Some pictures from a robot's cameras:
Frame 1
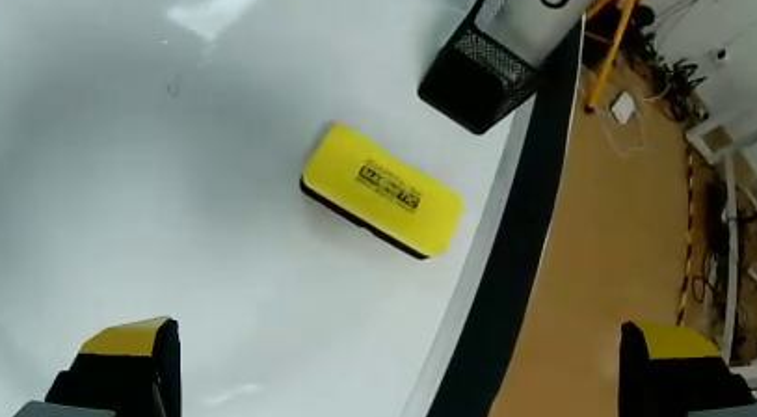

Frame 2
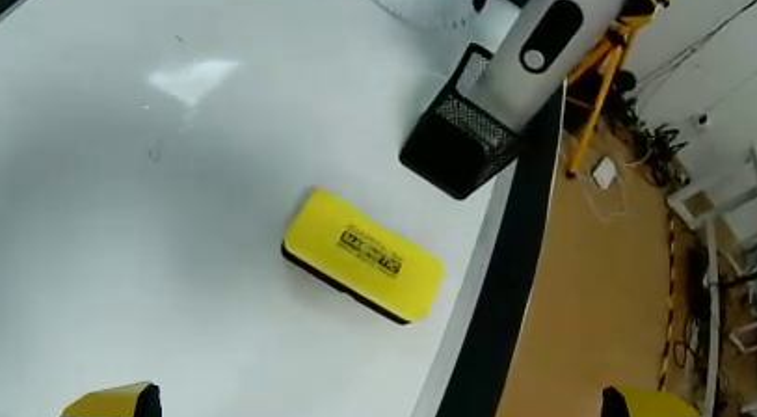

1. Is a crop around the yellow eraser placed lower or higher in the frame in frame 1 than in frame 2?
Higher.
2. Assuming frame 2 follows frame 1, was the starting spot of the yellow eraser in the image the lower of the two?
No.
